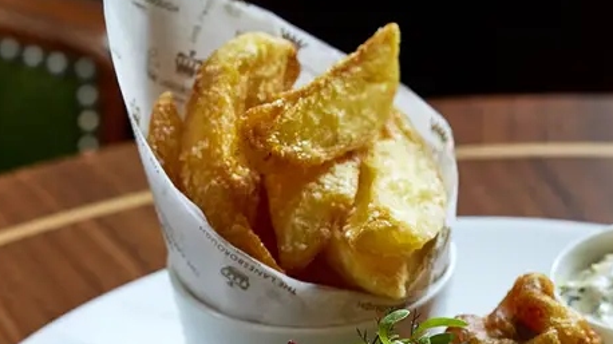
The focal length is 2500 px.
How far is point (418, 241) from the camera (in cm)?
72.2
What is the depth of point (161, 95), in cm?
77.5
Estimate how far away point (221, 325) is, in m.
0.73
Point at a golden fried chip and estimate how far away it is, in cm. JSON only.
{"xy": [221, 133], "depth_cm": 72.7}
